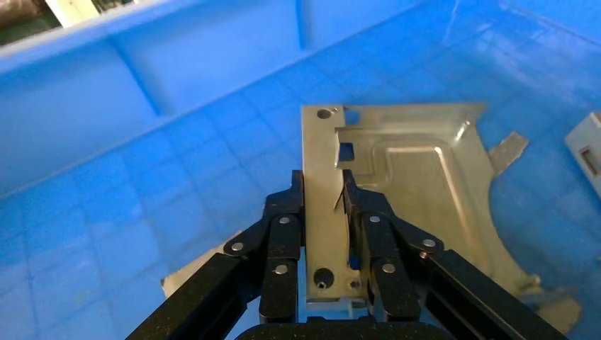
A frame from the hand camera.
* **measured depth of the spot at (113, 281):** 21.5 cm
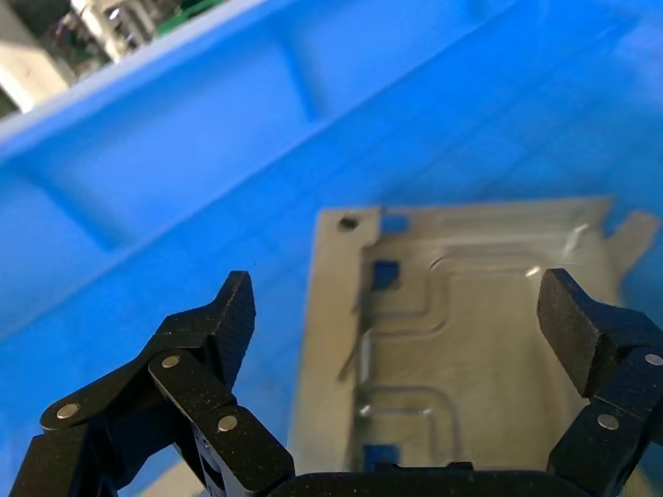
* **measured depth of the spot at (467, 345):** 21.7 cm
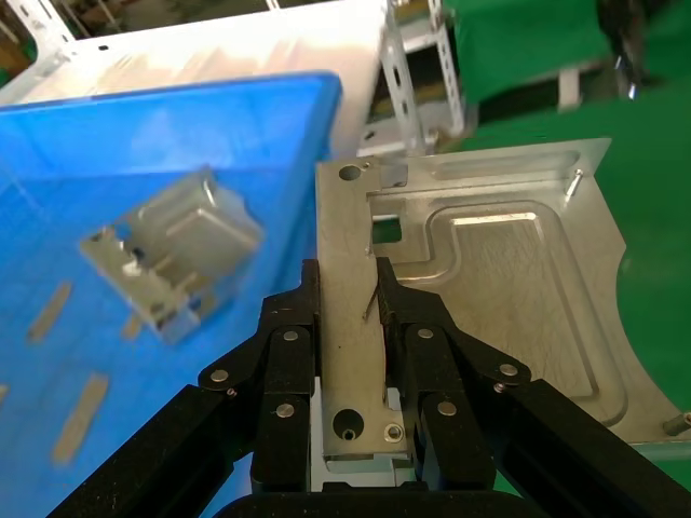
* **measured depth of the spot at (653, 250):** 52.1 cm
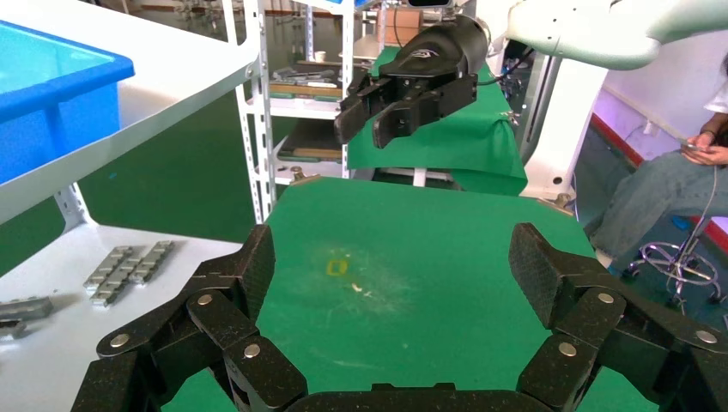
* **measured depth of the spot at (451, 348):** 47.6 cm
